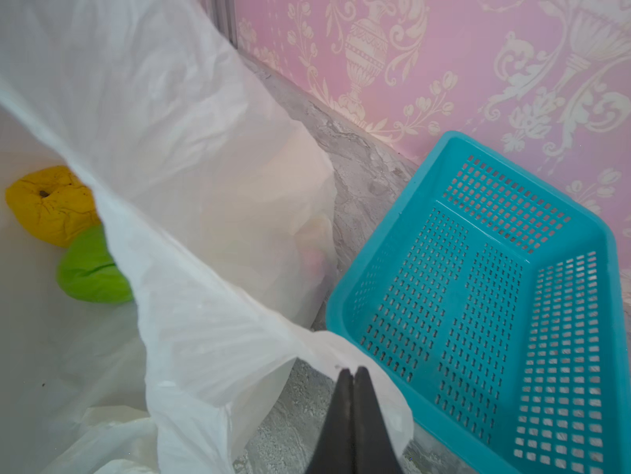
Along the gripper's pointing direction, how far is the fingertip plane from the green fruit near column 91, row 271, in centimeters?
Roughly 12.7 cm.

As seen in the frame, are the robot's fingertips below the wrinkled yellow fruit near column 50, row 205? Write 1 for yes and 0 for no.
1.

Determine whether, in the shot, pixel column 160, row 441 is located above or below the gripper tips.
Pixel column 160, row 441 appears below the gripper tips in the shot.

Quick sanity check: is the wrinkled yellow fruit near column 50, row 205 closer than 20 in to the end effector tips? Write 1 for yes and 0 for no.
1

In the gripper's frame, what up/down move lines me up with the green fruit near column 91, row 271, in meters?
For the arm to point straight at the green fruit near column 91, row 271, its up/down shift in the tool frame is 0.042 m down.

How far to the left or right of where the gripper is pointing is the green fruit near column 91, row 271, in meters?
0.219 m left to line up with the green fruit near column 91, row 271.

